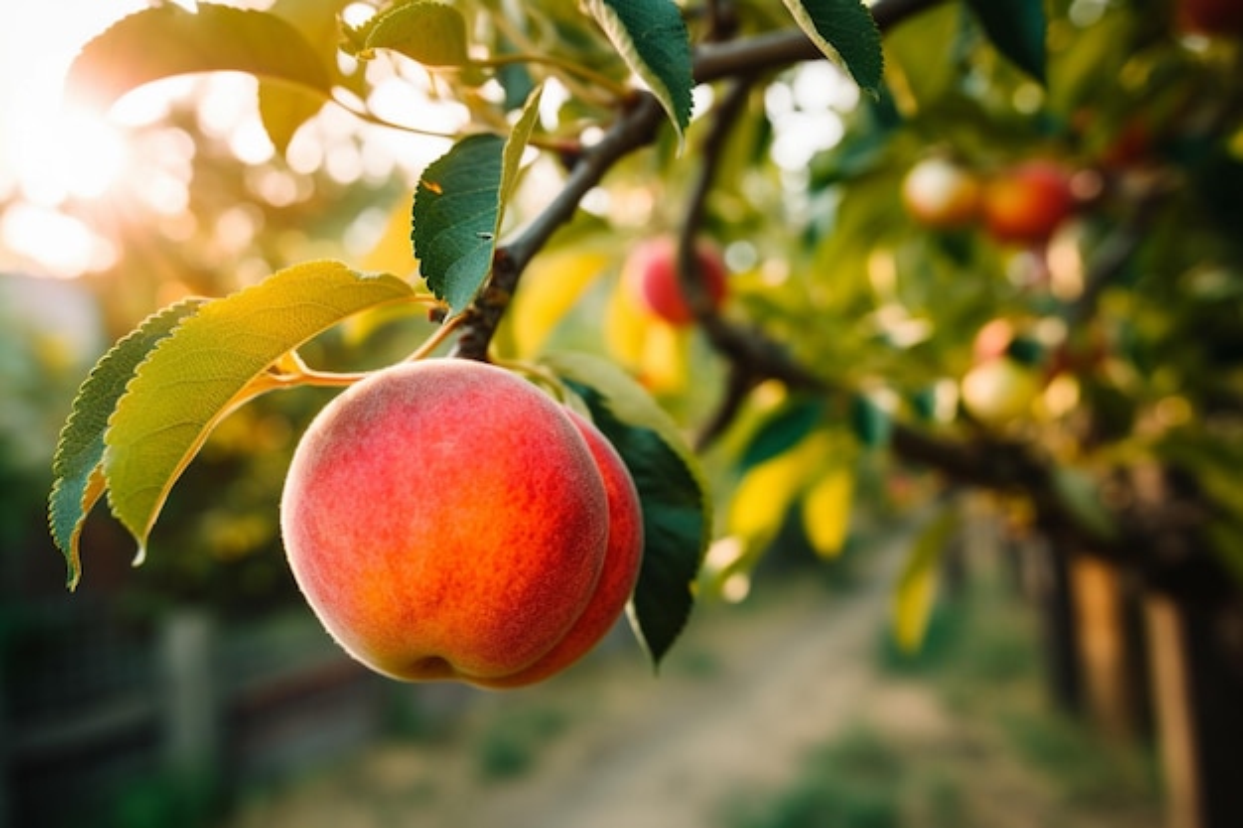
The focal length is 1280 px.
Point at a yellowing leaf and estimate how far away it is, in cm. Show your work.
Location: (219, 374)
Opposite edges: (108, 481), (338, 263)
Apparent span = sqrt((338 - 108)^2 + (481 - 263)^2) = 317 px
True span: about 6.5 cm
Depth = focal length * true span / apparent span = 1280 * 6.5 / 317 = 26.2 cm
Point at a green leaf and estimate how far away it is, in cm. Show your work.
Location: (656, 493)
Opposite edges: (608, 362), (680, 632)
Apparent span = sqrt((680 - 608)^2 + (632 - 362)^2) = 279 px
True span: about 7.2 cm
Depth = focal length * true span / apparent span = 1280 * 7.2 / 279 = 33.0 cm
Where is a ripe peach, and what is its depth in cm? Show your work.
Location: (447, 523)
Opposite edges: (316, 419), (574, 622)
Apparent span = sqrt((574 - 316)^2 + (622 - 419)^2) = 328 px
True span: about 7.0 cm
Depth = focal length * true span / apparent span = 1280 * 7.0 / 328 = 27.3 cm
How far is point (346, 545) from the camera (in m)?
0.273
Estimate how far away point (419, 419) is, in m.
0.271
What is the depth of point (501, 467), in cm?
27.1
